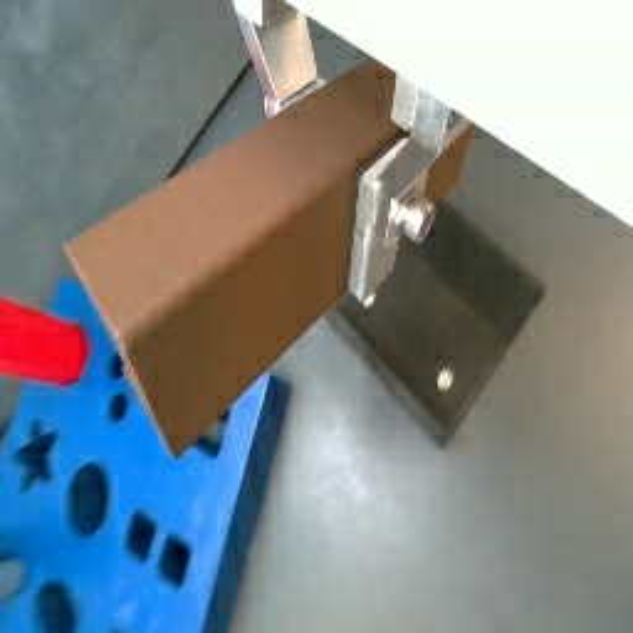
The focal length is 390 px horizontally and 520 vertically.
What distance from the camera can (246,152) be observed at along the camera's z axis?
0.117m

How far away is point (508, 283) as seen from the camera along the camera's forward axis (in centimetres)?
26.7

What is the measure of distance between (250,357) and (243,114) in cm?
32.6

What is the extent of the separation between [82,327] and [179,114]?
0.599 feet

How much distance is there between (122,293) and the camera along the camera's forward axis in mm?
90

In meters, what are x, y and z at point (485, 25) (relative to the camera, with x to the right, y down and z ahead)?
(0.030, -0.037, 0.065)

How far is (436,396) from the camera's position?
287mm

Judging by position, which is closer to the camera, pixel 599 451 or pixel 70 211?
pixel 599 451

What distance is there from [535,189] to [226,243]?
292mm

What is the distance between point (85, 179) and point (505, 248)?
1.270 ft

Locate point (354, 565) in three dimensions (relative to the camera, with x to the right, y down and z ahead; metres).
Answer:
(0.034, 0.139, 0.290)

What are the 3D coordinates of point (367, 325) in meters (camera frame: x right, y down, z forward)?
(0.047, 0.004, 0.313)

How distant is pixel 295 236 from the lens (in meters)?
0.111

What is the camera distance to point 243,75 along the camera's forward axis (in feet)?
1.340

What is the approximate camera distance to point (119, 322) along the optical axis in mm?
86

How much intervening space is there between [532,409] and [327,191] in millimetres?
236

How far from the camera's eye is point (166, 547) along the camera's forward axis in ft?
0.940

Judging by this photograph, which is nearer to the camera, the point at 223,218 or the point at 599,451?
the point at 223,218

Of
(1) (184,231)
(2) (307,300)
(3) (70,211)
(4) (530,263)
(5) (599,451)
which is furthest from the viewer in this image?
(3) (70,211)

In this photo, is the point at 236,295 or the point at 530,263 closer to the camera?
the point at 236,295

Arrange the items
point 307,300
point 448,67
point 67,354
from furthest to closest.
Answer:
point 67,354
point 307,300
point 448,67

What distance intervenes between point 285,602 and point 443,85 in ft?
0.994

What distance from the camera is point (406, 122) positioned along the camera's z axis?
11.8 cm
